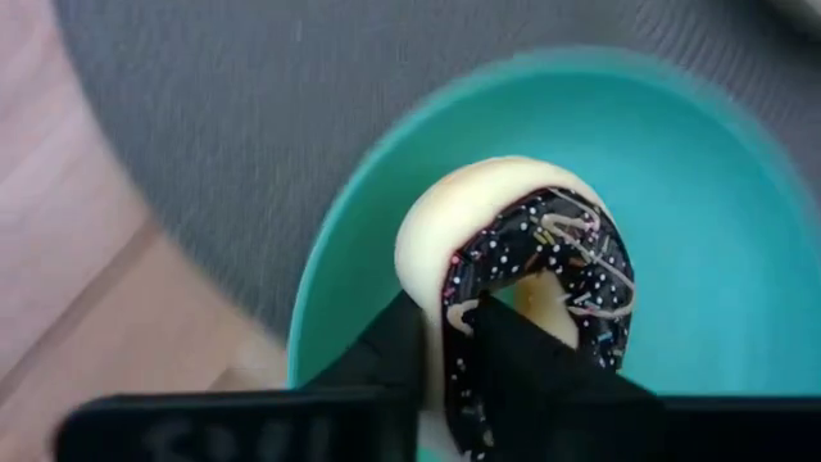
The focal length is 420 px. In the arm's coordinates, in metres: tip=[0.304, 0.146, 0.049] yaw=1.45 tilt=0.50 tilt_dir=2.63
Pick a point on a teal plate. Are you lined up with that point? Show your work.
Teal plate: pixel (719, 193)
Spot straight below the gripper: (424, 303)
Error right in the image ≈ 0.112 m
Error up in the image ≈ 0.040 m
Image right, in the arm's axes = (cos(yaw), sin(yaw)) = (cos(1.45), sin(1.45)) = (0.121, 0.993)
Image up, in the arm's axes = (-sin(yaw), cos(yaw)) = (-0.993, 0.121)
Move = error right · image right + error up · image up = 0.112 · (0.121, 0.993) + 0.040 · (-0.993, 0.121) = (-0.026, 0.116) m
Goal = tip + move = (0.304, 0.146) + (-0.026, 0.116) = (0.278, 0.262) m
Distance to move = √((-0.026)² + 0.116²) = 0.119 m
Lined up (within 0.02 m)? 0.119 ≥ 0.02, so no
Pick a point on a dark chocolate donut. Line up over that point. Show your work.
Dark chocolate donut: pixel (539, 257)
Spot straight below the gripper: (424, 303)
Error right in the image ≈ 0.017 m
Error up in the image ≈ 0.012 m
Image right, in the arm's axes = (cos(yaw), sin(yaw)) = (cos(1.45), sin(1.45)) = (0.121, 0.993)
Image up, in the arm's axes = (-sin(yaw), cos(yaw)) = (-0.993, 0.121)
Move = error right · image right + error up · image up = 0.017 · (0.121, 0.993) + 0.012 · (-0.993, 0.121) = (-0.010, 0.018) m
Goal = tip + move = (0.304, 0.146) + (-0.010, 0.018) = (0.294, 0.164) m
Distance to move = √((-0.010)² + 0.018²) = 0.021 m
Already lined up (within 0.02 m)? 0.021 ≥ 0.02, so no
